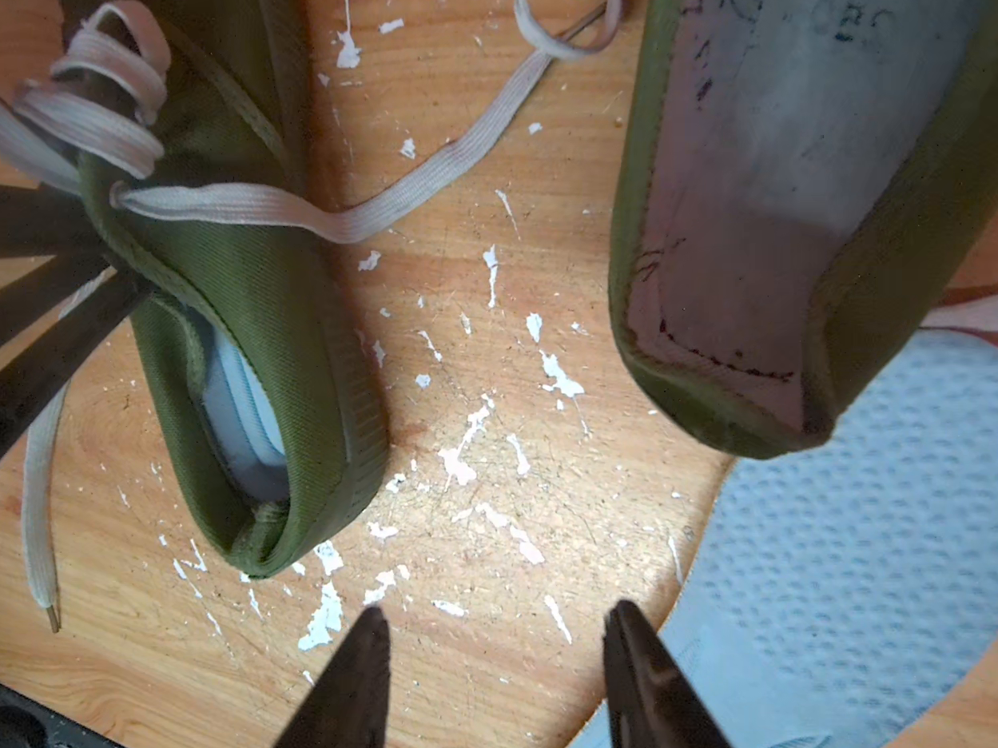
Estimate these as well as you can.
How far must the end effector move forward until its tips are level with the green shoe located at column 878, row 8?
around 10.2 centimetres
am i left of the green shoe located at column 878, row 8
yes
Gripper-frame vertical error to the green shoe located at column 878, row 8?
9.5 centimetres up
